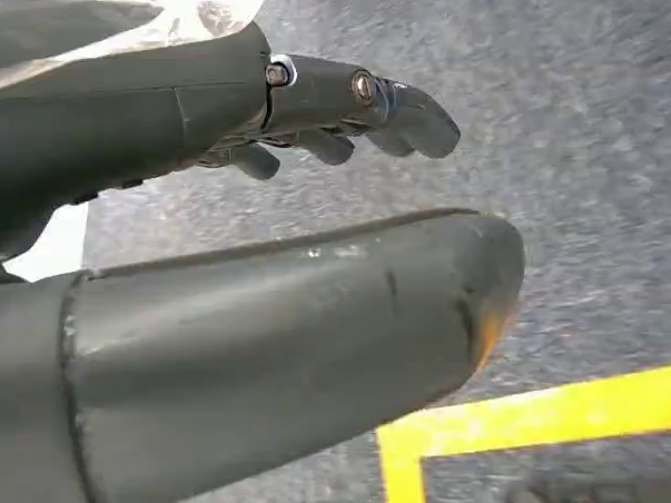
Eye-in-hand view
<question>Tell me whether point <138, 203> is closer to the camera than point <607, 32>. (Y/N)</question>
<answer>N</answer>
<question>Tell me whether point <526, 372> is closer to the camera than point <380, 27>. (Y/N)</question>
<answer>Y</answer>
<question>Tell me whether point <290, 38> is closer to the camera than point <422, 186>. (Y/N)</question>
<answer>N</answer>
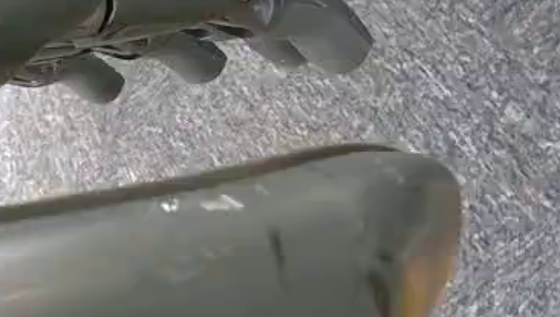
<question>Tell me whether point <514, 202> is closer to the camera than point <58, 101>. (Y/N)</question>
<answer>Y</answer>
